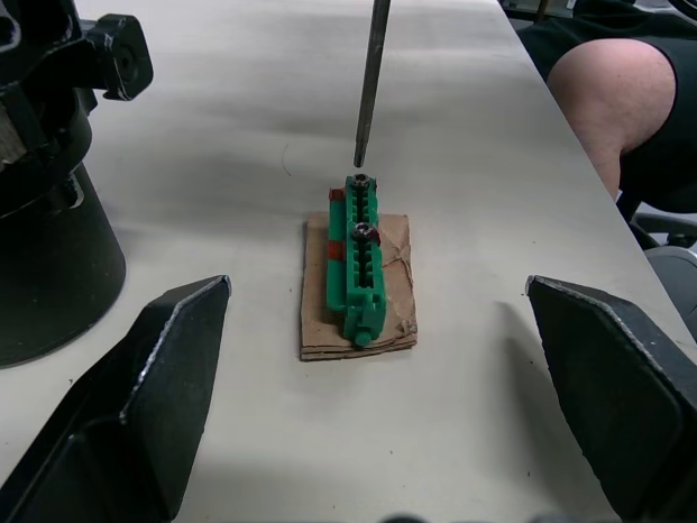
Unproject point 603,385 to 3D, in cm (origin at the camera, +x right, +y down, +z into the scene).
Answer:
(4.2, 2.1, 7.1)

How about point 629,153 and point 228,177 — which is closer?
point 228,177

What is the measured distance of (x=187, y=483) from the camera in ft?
0.261

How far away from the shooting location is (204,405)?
3.41 inches

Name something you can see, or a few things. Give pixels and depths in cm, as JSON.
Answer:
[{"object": "green screw holder", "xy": [361, 257], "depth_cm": 10.5}]

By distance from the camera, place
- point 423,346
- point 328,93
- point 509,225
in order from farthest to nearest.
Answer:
point 328,93 → point 509,225 → point 423,346

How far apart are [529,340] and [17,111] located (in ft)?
0.358

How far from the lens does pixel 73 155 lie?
0.263 ft

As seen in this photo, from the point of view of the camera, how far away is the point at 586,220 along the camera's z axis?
0.454 feet

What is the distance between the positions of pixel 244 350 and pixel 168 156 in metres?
0.091

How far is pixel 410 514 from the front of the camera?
78mm

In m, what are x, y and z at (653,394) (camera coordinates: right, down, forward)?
(0.043, 0.019, 0.061)

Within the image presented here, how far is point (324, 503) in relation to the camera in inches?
3.09

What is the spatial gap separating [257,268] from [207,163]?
5.7 cm

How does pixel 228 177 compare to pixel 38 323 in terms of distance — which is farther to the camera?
pixel 228 177

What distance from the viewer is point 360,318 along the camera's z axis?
3.78 inches

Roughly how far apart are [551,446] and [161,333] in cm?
7.7

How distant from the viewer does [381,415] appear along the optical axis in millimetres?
91
